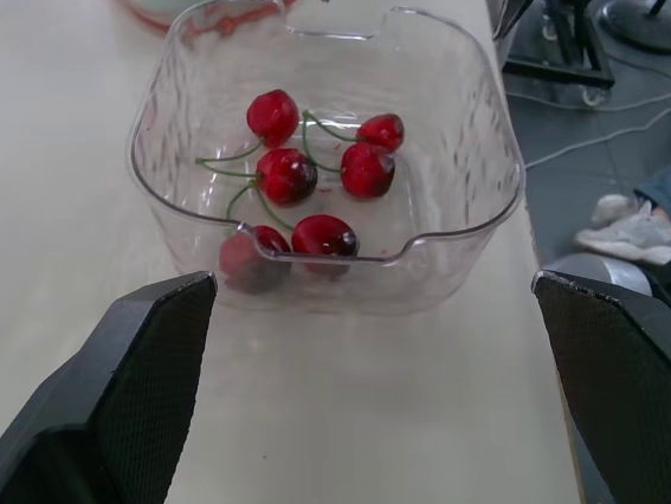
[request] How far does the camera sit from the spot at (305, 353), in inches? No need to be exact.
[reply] 8 inches.
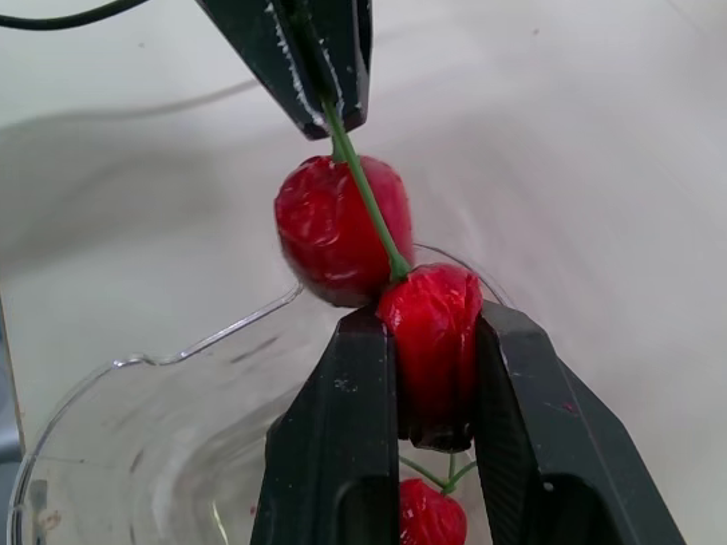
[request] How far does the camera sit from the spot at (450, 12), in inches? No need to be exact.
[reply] 12 inches.
